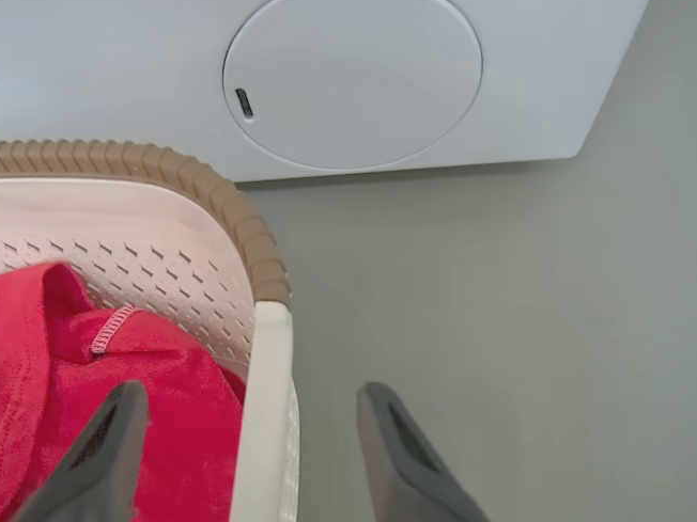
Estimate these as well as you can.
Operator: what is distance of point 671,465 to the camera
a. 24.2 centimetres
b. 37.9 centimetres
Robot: a
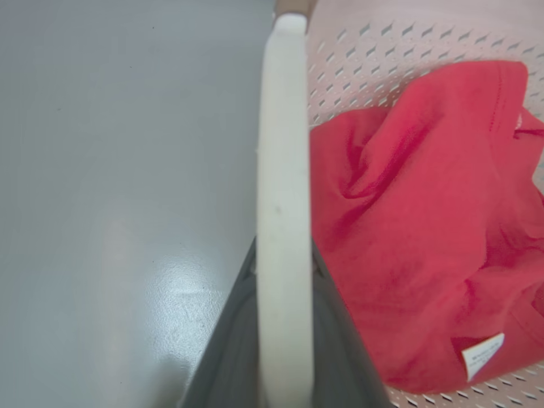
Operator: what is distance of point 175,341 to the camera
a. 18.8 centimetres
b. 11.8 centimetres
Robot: a
